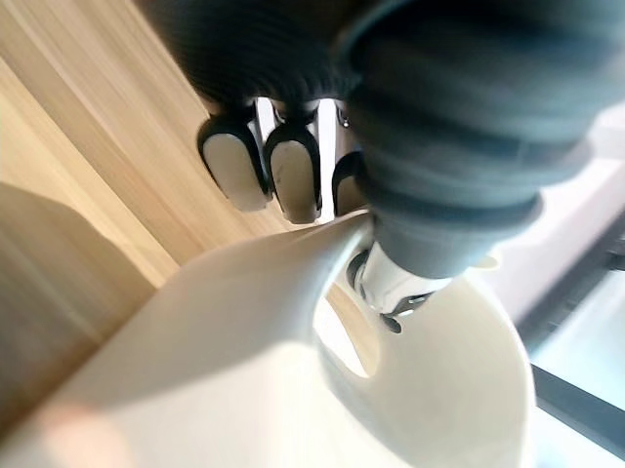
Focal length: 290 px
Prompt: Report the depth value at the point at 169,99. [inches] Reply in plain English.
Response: It's 4 inches away.

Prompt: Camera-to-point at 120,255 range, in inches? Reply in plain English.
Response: Its depth is about 4 inches.

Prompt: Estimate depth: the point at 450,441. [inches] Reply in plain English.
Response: About 5 inches.

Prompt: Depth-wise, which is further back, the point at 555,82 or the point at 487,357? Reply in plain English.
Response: The point at 487,357 is deeper.

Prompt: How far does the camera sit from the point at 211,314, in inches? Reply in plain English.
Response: The depth is 4 inches.

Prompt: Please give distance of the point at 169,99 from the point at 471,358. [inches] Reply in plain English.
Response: They're about 6 inches apart.

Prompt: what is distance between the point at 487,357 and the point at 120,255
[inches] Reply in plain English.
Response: Roughly 5 inches in a straight line.

